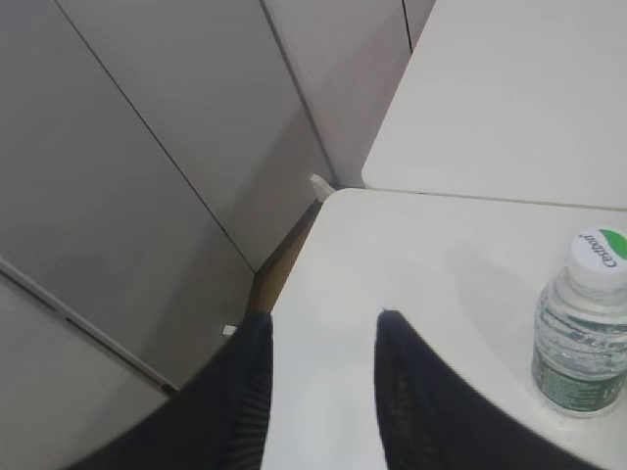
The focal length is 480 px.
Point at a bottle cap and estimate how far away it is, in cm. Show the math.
Position in the image: (598, 257)
Endpoints: (596, 227), (596, 289)
Apparent size = 289 - 227 = 62 px
True size: about 3.2 cm
Distance = focal length * true size / apparent size = 480 * 3.2 / 62 = 24.8 cm
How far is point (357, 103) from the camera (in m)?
1.299
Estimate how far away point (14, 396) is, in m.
0.729
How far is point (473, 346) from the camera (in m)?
0.416
